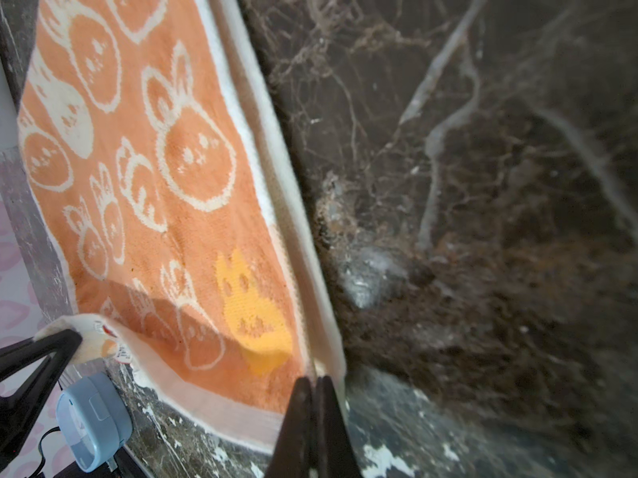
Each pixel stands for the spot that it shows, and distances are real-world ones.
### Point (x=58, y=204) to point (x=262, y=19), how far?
Best guess: 25.0 centimetres.

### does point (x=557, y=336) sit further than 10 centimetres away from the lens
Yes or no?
no

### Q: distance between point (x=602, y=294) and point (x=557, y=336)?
Estimated: 1.4 centimetres.

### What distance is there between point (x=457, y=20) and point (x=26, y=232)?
Estimated: 58.8 centimetres.

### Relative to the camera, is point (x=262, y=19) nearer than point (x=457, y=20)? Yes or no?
no

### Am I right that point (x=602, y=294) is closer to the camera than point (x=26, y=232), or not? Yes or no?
yes

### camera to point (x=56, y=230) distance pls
Looks like 23.9 centimetres.

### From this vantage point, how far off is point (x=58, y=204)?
Looks like 22.6 centimetres.

